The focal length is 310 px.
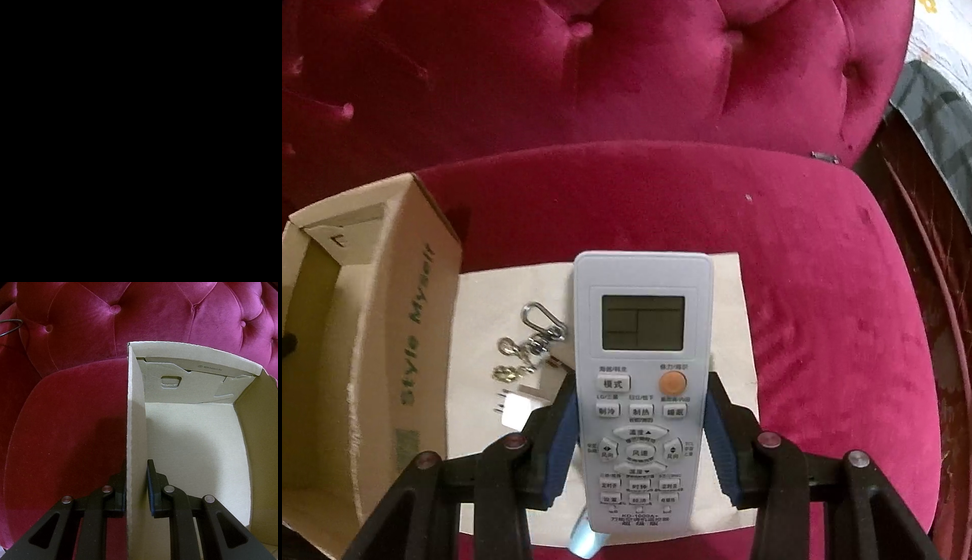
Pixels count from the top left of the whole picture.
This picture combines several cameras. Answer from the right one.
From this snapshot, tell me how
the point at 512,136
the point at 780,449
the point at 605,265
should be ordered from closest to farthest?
the point at 780,449
the point at 605,265
the point at 512,136

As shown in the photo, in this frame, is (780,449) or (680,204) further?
(680,204)

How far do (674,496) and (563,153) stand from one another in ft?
1.20

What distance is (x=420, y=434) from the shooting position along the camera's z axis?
0.18m

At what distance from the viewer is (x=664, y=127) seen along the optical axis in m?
0.36

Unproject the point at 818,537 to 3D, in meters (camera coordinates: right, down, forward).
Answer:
(0.175, 0.237, 0.173)

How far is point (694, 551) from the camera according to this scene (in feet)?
0.59

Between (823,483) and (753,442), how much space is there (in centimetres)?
2.4

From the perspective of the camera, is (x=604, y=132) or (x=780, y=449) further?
(x=604, y=132)

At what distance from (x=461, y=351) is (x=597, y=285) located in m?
0.21

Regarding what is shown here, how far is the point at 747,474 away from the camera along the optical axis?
0.203ft

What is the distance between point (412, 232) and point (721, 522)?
0.33 m

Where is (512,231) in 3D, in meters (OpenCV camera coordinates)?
(-0.116, -0.049, 0.299)

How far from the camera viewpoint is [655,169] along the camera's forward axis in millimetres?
339

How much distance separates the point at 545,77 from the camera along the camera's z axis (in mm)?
297

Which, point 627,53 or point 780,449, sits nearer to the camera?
point 780,449

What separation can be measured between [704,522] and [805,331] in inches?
7.62

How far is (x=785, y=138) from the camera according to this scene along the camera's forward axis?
366mm

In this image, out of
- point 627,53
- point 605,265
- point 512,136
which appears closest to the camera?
point 605,265

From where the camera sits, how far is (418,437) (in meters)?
0.17

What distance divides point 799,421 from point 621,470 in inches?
8.13

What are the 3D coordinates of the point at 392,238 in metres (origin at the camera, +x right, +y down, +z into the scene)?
(-0.161, -0.031, 0.169)

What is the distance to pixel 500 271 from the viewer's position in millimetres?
277
